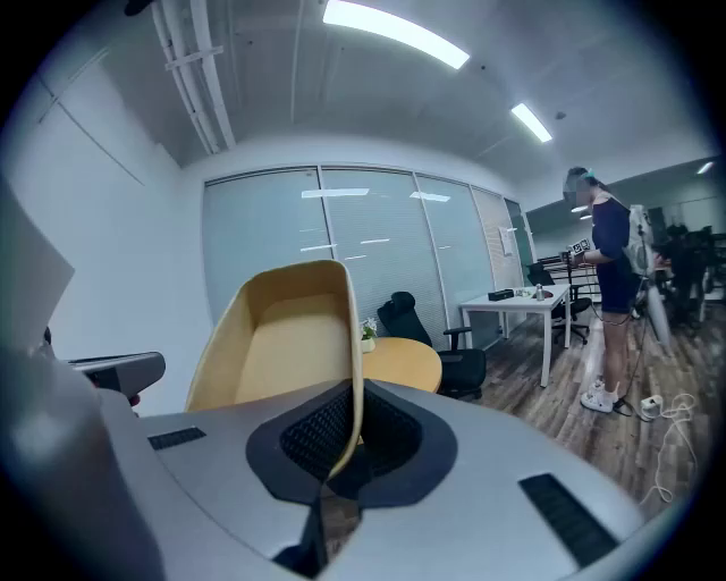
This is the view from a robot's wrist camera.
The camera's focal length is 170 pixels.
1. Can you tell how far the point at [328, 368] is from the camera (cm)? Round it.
13
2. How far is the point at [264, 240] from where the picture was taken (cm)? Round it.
122
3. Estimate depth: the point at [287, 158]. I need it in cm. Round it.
128
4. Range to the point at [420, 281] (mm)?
1650
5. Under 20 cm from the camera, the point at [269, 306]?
yes
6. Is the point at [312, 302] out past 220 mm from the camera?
no
